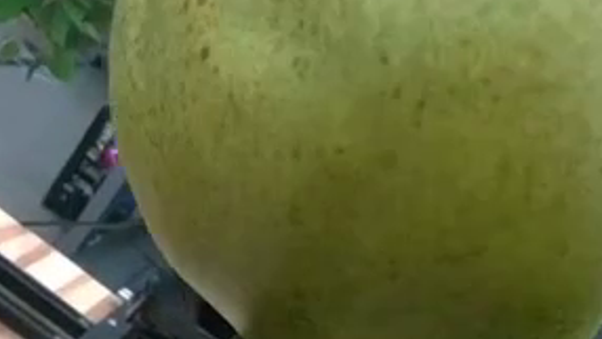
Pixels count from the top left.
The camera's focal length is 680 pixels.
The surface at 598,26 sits 6.6 centimetres from the camera.
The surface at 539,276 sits 7.3 centimetres from the camera.
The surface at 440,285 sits 7.5 centimetres from the camera.
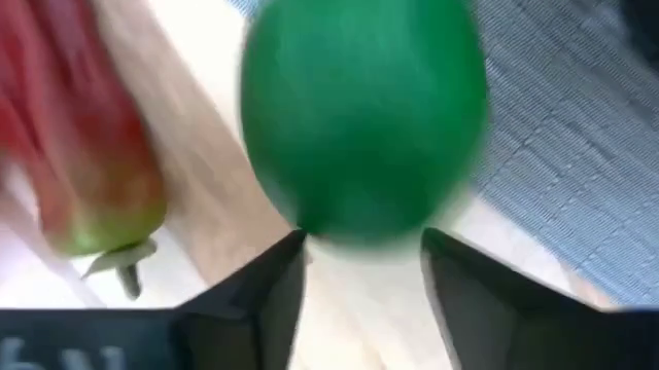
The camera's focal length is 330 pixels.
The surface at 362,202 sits 12.1 centimetres from the camera.
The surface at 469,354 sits 7.6 centimetres from the camera.
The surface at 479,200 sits 13.1 centimetres from the camera.
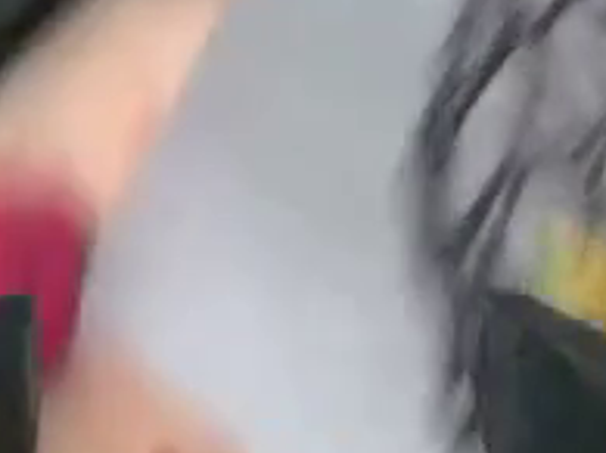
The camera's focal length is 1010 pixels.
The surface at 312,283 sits 35.8 centimetres from the camera.
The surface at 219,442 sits 35.9 centimetres from the camera.
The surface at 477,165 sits 33.8 centimetres from the camera.
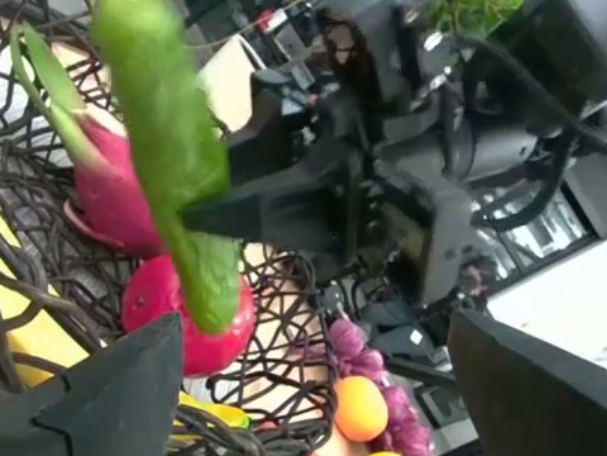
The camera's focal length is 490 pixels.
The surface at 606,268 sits 462.6 centimetres from the camera.
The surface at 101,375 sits 7.1 centimetres from the camera.
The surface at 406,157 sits 22.8 centimetres from the camera.
